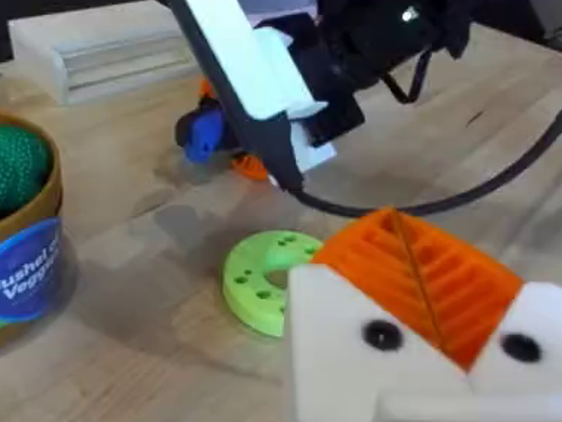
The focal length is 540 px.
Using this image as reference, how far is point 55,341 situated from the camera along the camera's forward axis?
327mm

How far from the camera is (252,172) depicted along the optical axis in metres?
0.488

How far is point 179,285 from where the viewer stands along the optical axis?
1.236 feet

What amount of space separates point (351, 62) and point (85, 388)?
0.267m

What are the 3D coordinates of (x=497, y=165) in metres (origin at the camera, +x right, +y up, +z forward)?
(0.223, 0.047, 0.564)

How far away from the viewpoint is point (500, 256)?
1.477ft

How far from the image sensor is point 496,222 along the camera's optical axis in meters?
0.487

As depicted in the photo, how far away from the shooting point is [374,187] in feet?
1.651

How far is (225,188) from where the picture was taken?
0.471m

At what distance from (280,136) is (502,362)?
186 millimetres

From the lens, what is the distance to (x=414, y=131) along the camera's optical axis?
59.9 centimetres

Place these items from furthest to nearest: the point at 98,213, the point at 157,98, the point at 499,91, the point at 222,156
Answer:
the point at 499,91 > the point at 157,98 > the point at 222,156 > the point at 98,213

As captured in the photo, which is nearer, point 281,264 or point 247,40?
point 247,40

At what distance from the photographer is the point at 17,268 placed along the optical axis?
28.2cm

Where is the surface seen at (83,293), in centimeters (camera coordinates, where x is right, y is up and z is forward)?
(-13.3, -5.6, 35.9)

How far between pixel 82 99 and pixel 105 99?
0.024 m

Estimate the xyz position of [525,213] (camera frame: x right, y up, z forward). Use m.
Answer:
(0.225, -0.003, 0.504)

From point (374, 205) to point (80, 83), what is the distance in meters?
0.330

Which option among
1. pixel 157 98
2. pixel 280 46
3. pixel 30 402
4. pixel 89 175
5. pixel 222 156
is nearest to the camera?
pixel 30 402

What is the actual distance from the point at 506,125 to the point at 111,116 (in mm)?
449

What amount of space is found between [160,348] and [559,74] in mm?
717

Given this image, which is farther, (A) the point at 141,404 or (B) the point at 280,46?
(B) the point at 280,46

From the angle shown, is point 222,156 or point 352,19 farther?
point 222,156
